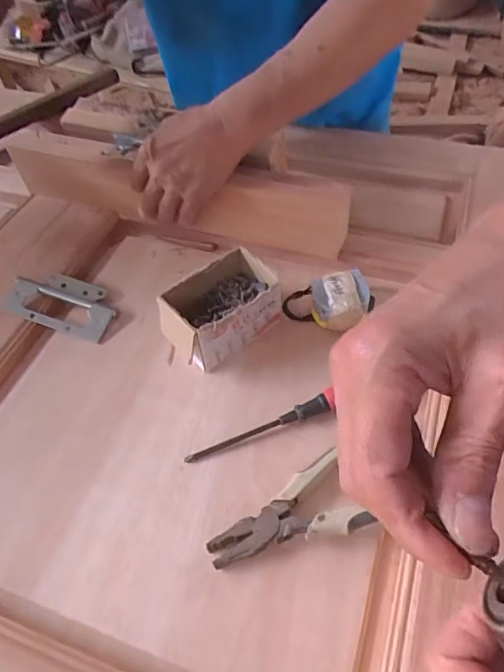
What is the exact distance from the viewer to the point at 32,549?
0.428 metres

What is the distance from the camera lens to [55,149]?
2.102 feet

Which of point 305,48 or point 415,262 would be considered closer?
point 305,48

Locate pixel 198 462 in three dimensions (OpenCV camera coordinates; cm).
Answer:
(-5.0, 11.7, 46.6)

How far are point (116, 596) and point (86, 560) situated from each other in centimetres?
4.1

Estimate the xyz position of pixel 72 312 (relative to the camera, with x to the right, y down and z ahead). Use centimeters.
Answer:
(-20.7, -2.7, 57.7)

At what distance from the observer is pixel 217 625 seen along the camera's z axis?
384 mm

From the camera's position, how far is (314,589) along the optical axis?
1.299 ft

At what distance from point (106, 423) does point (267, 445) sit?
0.530 ft

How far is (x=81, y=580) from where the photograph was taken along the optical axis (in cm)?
41.2

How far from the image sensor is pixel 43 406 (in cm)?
50.7

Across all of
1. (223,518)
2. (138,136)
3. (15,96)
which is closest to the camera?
(223,518)

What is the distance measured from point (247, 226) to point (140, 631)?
429 mm

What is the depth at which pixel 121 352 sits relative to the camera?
54.8 cm

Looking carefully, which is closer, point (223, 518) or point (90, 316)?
point (223, 518)

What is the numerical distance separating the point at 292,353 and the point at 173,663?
0.300m

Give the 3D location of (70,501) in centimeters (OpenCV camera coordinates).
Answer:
(-16.3, 14.9, 45.0)

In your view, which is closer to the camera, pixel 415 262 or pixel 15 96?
pixel 415 262

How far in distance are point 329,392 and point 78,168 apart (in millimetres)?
425

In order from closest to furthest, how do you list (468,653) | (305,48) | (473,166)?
(468,653) < (305,48) < (473,166)

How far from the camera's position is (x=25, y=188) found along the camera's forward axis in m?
0.711

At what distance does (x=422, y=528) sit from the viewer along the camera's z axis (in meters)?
0.167

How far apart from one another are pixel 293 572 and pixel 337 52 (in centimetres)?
50.8
